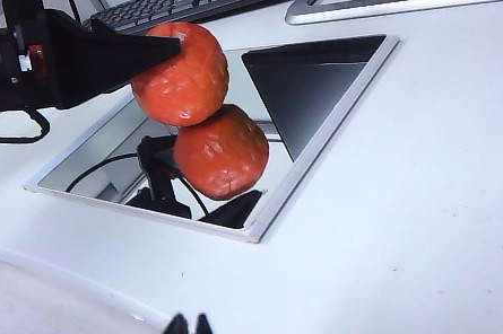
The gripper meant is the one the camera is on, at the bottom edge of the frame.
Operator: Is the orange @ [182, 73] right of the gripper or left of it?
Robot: Left
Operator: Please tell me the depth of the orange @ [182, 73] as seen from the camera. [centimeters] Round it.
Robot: 35 centimetres
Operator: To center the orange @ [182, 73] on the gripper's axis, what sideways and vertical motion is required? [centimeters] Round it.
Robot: Left 3 centimetres; down 7 centimetres
